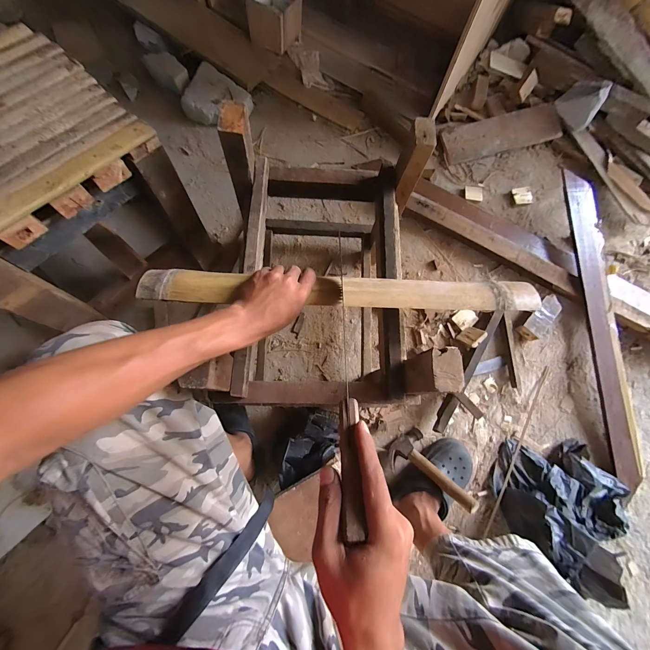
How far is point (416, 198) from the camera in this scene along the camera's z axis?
0.880 m

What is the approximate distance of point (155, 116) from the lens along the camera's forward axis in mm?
1005

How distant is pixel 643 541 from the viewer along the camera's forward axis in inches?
29.93

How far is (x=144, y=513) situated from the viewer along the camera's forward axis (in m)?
0.334

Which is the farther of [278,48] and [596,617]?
[278,48]

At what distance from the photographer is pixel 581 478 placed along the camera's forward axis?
72.4 centimetres

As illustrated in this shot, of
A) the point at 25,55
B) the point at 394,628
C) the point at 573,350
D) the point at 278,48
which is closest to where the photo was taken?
the point at 394,628

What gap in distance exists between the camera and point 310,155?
98.5 centimetres

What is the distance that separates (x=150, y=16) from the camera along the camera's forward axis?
1.018 metres

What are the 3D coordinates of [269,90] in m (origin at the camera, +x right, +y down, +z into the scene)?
(-0.196, -0.835, 1.012)

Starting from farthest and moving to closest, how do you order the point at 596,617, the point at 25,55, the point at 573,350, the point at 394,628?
the point at 573,350 > the point at 25,55 > the point at 596,617 > the point at 394,628

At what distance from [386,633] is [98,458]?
0.322m

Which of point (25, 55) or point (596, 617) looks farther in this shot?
point (25, 55)

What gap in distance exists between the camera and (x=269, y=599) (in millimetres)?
370

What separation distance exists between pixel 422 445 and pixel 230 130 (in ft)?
2.658

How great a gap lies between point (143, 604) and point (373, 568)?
321 mm

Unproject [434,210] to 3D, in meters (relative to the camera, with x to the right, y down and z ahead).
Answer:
(0.338, -0.355, 0.877)

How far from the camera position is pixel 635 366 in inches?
34.24

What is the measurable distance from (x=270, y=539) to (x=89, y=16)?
78.17 inches

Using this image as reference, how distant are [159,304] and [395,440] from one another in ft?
2.444

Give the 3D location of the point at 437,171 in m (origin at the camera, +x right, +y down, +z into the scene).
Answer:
(0.385, -0.525, 0.971)

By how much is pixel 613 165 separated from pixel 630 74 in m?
0.281

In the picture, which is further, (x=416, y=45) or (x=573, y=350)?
(x=416, y=45)
